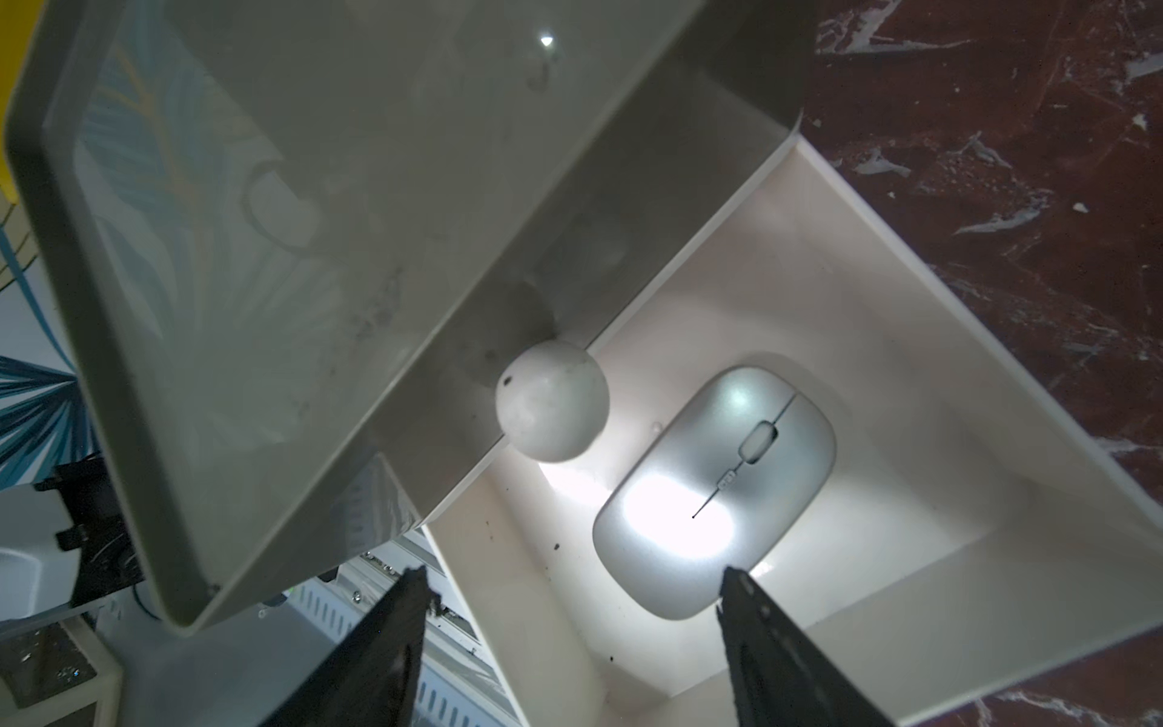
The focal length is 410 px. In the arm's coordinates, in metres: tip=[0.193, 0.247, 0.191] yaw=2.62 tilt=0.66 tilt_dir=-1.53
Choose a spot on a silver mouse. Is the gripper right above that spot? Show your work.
Silver mouse: at (716, 491)
Spot straight below the gripper: (655, 498)
Gap right in the image ≈ 0.026 m
Gap up in the image ≈ 0.005 m
Image right, in the arm's axes = (cos(yaw), sin(yaw)) = (cos(2.62), sin(2.62)) = (-0.867, 0.498)
Image up, in the arm's axes = (-sin(yaw), cos(yaw)) = (-0.498, -0.867)
Move = gap right · image right + gap up · image up = 0.026 · (-0.867, 0.498) + 0.005 · (-0.498, -0.867) = (-0.025, 0.009) m
Goal = tip + move = (0.193, 0.247) + (-0.025, 0.009) = (0.168, 0.256) m
Length of the move = √((-0.025)² + 0.009²) = 0.027 m
Lined up (within 0.02 m)? 0.027 ≥ 0.02, so no
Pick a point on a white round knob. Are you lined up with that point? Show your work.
White round knob: at (552, 400)
Spot straight below the gripper: (655, 498)
Gap right in the image ≈ -0.001 m
Gap up in the image ≈ 0.041 m
Image right, in the arm's axes = (cos(yaw), sin(yaw)) = (cos(2.62), sin(2.62)) = (-0.867, 0.498)
Image up, in the arm's axes = (-sin(yaw), cos(yaw)) = (-0.498, -0.867)
Move = gap right · image right + gap up · image up = -0.001 · (-0.867, 0.498) + 0.041 · (-0.498, -0.867) = (-0.020, -0.036) m
Goal = tip + move = (0.193, 0.247) + (-0.020, -0.036) = (0.173, 0.211) m
Length of the move = √((-0.020)² + (-0.036)²) = 0.041 m
Lined up (within 0.02 m)? 0.041 ≥ 0.02, so no
